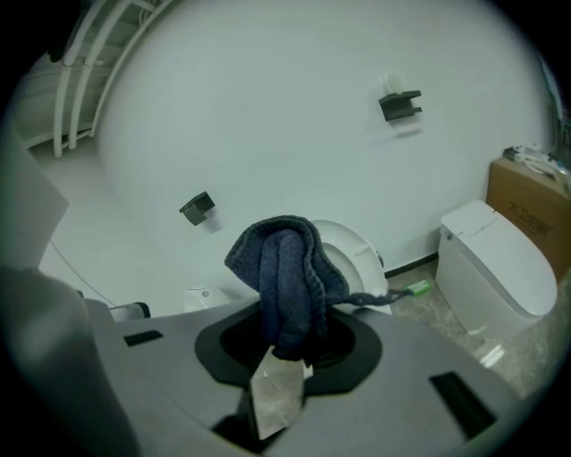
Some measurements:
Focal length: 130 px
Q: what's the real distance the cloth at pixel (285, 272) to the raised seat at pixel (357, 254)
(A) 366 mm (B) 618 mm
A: A
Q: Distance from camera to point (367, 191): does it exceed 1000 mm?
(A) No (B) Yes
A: A
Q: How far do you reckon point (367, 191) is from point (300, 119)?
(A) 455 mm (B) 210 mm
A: A
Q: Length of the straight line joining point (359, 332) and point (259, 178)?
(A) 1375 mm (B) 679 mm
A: B
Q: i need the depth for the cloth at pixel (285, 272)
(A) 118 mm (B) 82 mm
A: B
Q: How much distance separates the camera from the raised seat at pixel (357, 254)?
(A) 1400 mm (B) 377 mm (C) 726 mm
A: B
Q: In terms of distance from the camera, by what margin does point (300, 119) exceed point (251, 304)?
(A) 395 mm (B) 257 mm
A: A
